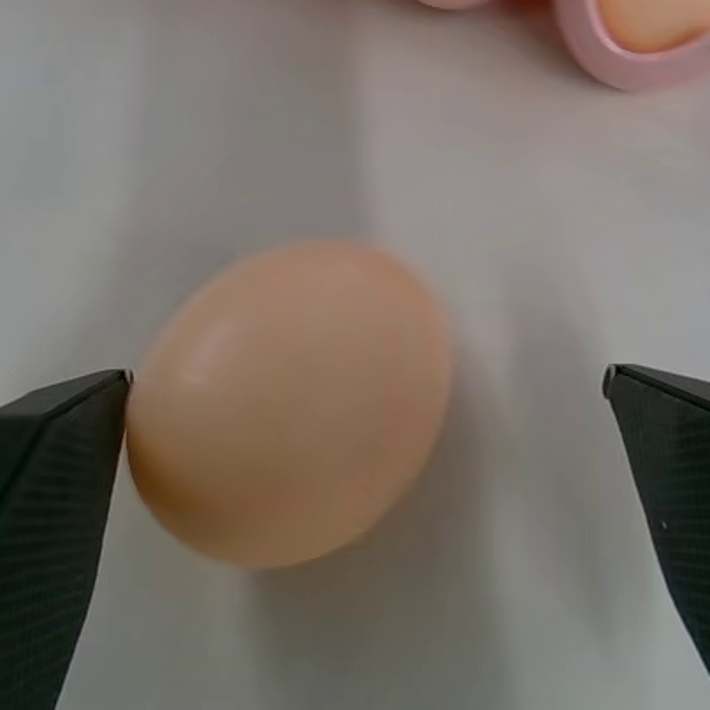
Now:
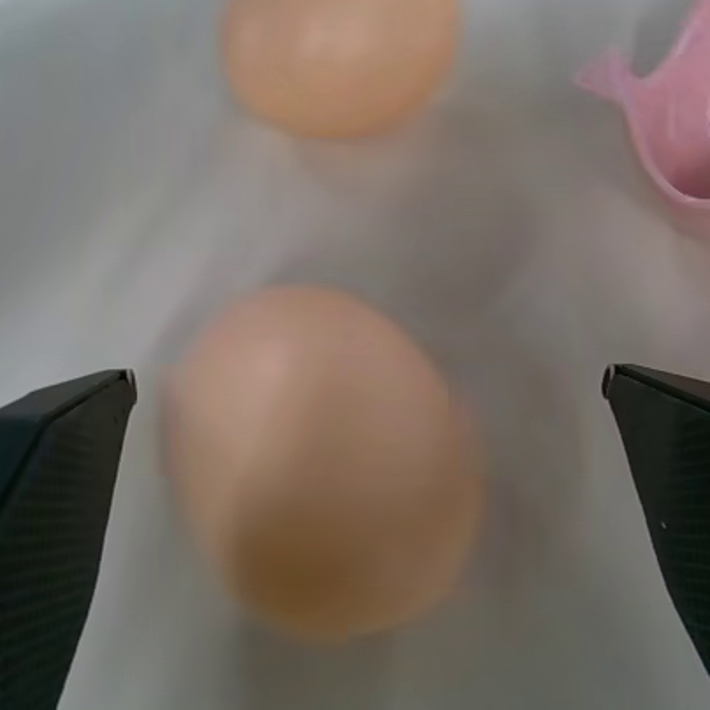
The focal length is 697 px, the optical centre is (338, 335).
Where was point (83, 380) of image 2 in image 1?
on the gripper
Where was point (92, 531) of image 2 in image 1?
on the gripper
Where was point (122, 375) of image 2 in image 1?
on the gripper
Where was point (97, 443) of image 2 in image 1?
on the gripper
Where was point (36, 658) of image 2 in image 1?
on the gripper
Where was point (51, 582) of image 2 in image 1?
on the gripper
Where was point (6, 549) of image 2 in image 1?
on the gripper
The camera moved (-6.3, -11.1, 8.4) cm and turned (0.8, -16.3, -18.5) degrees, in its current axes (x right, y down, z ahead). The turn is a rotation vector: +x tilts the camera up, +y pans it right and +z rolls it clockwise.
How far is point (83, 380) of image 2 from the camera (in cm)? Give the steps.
Same point in image 1: it moves with the camera, so can't triangulate
Depth ≈ 9.5 cm
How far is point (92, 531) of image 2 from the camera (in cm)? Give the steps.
Same point in image 1: it moves with the camera, so can't triangulate
Depth ≈ 8.4 cm
